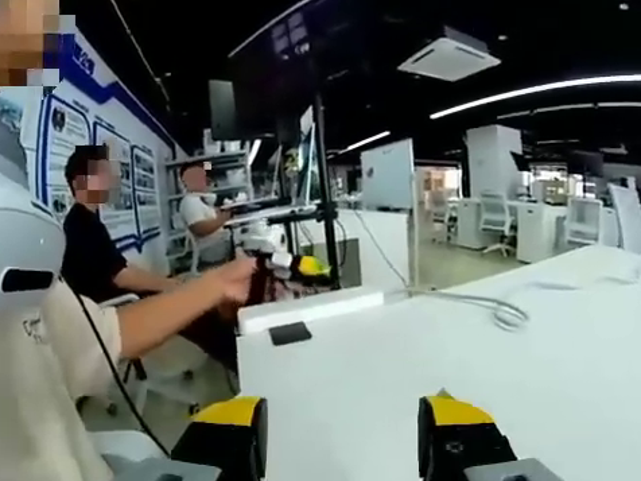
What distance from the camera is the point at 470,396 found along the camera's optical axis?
0.192 m

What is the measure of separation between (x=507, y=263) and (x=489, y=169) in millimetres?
2583

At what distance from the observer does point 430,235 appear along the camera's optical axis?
15.920 feet

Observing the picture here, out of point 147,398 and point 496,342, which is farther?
point 147,398

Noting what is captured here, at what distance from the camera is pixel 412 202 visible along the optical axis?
2203 millimetres

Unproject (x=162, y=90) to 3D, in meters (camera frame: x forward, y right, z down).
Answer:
(3.235, -2.305, -2.218)

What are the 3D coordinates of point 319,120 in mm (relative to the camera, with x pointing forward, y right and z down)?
(936, -8, -422)

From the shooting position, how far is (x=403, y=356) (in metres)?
0.276

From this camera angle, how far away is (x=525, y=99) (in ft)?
11.402

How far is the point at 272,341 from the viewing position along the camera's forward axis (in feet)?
1.107

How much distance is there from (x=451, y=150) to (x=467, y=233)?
6.972 feet

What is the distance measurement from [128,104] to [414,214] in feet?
11.078

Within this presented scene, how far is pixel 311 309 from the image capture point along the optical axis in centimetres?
40.4

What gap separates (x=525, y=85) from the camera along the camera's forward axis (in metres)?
2.790

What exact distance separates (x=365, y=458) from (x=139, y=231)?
11.666 ft

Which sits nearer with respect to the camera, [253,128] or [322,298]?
[322,298]

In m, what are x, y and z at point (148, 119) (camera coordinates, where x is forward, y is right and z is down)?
(3.349, -2.530, -1.840)

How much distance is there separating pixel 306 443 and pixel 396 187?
7.938 ft

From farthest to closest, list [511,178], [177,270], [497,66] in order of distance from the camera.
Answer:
[511,178]
[177,270]
[497,66]

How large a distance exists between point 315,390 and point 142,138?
4.075m

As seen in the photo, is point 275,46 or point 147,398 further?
point 147,398

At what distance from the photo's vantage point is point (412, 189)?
7.168 ft

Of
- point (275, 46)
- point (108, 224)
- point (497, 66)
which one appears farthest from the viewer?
point (497, 66)
